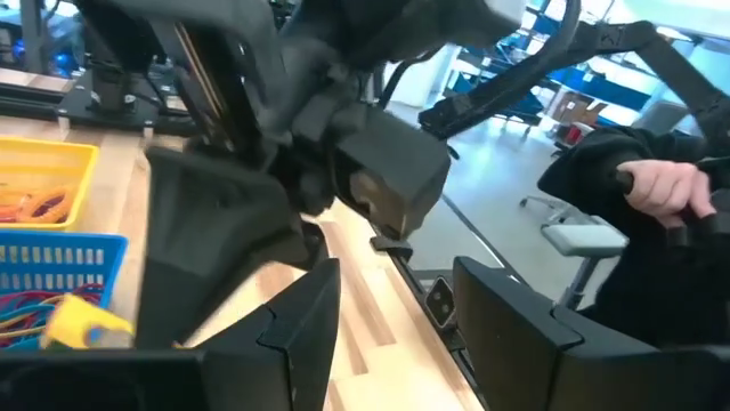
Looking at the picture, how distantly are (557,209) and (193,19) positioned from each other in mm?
3598

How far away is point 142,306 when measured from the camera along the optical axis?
139 mm

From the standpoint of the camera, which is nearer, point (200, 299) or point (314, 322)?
point (314, 322)

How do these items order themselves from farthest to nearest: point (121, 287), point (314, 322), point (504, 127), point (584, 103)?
point (504, 127) → point (584, 103) → point (121, 287) → point (314, 322)

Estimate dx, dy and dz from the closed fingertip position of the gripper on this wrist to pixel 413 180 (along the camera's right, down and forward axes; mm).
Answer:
(10, -31, 54)

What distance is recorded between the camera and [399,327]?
40.2cm

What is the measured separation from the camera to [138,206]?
17.35 inches

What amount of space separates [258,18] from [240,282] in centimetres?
10.9

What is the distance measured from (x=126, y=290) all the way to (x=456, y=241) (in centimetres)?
217.6

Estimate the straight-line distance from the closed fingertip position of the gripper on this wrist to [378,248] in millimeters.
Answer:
398

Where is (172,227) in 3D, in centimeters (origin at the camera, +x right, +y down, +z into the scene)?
(-7.7, 0.7, 14.6)

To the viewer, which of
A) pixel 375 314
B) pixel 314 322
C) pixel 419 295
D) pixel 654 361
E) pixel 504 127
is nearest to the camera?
pixel 654 361

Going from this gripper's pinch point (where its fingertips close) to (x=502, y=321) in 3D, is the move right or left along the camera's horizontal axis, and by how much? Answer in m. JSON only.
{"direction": "right", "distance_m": 0.018}

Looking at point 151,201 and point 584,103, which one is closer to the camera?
point 151,201

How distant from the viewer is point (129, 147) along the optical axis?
1.778ft

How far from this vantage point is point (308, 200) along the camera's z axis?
0.604ft

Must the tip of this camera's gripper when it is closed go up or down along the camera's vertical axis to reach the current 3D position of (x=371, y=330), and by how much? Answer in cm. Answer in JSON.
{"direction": "down", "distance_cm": 10.7}

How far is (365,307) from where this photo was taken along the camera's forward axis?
0.41 m

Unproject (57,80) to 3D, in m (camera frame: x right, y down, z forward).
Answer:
(-0.554, -0.230, 0.652)

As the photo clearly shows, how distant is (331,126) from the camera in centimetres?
16.7

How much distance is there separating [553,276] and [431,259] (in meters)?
0.84

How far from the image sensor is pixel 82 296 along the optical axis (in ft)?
0.98

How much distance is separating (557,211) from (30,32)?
3.61 m

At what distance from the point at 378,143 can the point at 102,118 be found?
0.56m

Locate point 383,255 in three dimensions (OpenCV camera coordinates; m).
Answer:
(0.022, 0.063, 0.506)

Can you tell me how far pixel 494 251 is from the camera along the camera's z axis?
236.8cm

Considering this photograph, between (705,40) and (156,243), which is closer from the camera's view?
(156,243)
